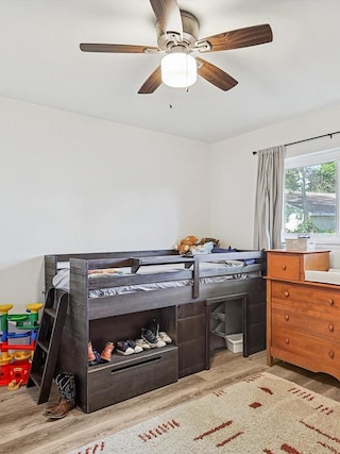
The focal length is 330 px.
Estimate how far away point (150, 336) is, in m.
2.83
